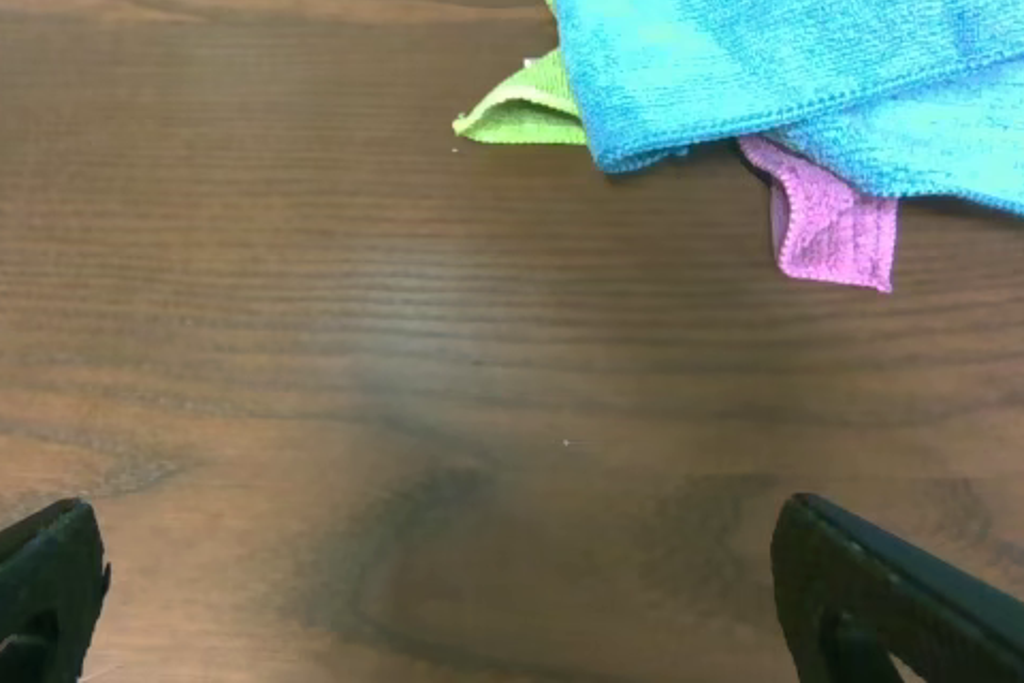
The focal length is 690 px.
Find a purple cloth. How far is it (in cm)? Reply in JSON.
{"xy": [833, 223], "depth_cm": 22.2}
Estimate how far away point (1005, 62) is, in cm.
21.4
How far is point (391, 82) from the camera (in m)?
0.262
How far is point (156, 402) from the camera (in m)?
0.196
